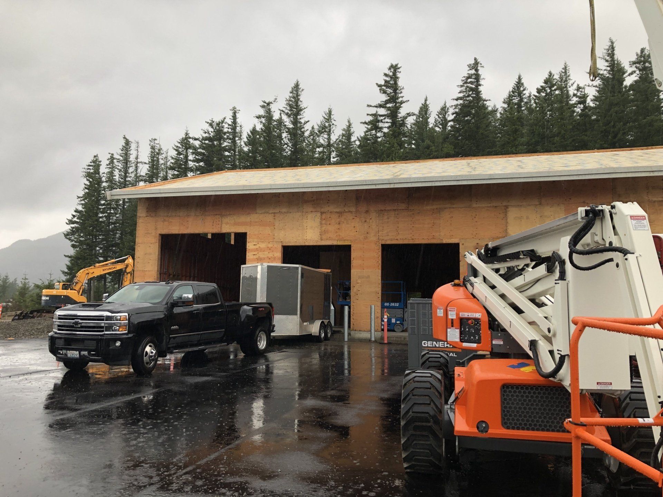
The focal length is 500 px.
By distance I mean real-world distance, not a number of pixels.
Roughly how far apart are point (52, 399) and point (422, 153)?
5071 cm

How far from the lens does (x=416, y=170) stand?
886 inches

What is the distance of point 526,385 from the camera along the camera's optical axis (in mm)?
4078

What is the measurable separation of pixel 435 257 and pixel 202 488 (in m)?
31.2

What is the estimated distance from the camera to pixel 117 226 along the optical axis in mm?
67688

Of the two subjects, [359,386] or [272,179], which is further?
[272,179]

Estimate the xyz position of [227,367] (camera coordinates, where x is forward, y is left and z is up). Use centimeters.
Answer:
(1205, 249, -285)

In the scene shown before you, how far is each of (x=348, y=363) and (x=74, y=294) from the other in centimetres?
2033

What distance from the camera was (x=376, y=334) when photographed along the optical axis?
68.0 ft

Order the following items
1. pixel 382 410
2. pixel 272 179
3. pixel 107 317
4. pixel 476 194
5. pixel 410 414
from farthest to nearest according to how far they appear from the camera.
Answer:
pixel 272 179
pixel 476 194
pixel 107 317
pixel 382 410
pixel 410 414

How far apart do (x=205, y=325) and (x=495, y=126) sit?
2016 inches

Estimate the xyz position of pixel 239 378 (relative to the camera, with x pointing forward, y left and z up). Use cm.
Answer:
(1042, 192, -270)

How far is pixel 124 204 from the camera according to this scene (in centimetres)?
7044

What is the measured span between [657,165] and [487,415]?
16.6 meters

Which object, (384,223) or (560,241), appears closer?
(560,241)

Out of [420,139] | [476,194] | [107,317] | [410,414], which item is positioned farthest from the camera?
[420,139]

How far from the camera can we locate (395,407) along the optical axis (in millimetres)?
7973

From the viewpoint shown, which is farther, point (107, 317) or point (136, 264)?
point (136, 264)

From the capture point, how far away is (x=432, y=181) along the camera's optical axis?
62.2ft

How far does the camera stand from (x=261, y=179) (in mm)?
24328

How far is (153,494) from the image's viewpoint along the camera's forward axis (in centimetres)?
437

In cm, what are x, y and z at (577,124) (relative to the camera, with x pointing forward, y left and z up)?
(4722, -2315, 1170)

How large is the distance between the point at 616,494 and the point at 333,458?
267cm
